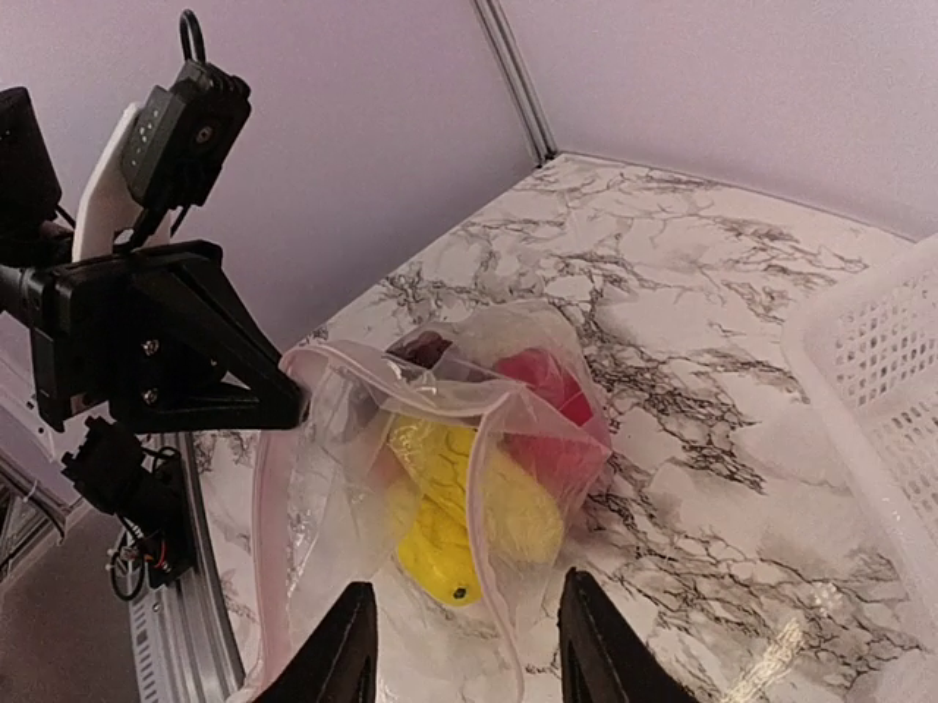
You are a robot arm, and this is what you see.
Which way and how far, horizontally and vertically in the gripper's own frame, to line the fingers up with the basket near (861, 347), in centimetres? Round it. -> right by 25; down by 2
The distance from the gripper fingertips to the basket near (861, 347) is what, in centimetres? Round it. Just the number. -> 30
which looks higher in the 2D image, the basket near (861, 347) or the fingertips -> the basket near (861, 347)
